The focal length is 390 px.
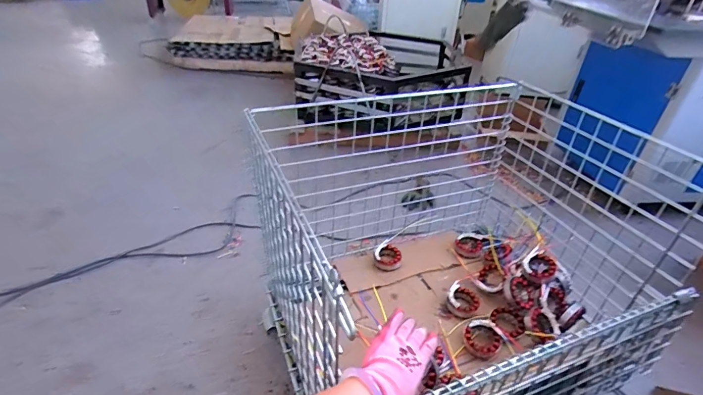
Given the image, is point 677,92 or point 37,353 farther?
point 677,92

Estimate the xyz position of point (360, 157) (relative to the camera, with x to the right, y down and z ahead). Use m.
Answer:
(0.023, -0.108, 1.042)

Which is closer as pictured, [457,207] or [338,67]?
[457,207]

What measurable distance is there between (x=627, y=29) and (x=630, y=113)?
537 mm

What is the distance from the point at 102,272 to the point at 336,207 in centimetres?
83.5

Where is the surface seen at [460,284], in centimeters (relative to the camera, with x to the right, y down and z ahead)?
(30.3, 24.3, 108.1)

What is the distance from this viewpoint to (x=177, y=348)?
1064mm

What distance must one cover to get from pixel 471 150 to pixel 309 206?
1.691 feet

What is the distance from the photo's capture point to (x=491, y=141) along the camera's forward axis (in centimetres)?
117.9

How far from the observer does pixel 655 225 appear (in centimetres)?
84.0

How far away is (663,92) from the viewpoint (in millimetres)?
1350

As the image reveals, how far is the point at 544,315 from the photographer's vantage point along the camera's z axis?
97.0cm

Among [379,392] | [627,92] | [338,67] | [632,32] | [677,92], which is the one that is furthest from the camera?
[338,67]

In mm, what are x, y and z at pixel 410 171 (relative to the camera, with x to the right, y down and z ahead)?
(171, -76, 1132)

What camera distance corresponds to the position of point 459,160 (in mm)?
1180

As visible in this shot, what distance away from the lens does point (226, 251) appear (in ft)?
4.547

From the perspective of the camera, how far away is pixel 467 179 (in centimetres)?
123.4

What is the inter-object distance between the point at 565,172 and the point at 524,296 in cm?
34.3

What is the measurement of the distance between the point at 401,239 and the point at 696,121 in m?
1.114

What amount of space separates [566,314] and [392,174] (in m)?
0.564

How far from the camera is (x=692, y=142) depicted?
1.391 meters

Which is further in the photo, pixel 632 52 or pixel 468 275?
pixel 632 52

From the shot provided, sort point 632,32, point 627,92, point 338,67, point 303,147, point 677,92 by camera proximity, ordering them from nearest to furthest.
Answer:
point 303,147 < point 632,32 < point 677,92 < point 627,92 < point 338,67
